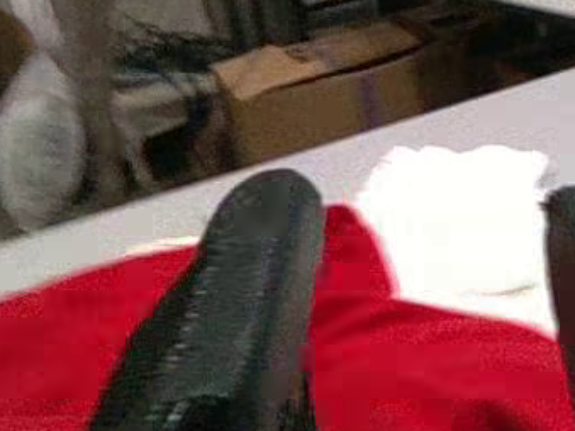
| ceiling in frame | false |
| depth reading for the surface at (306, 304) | 86mm |
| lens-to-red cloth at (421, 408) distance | 192mm |
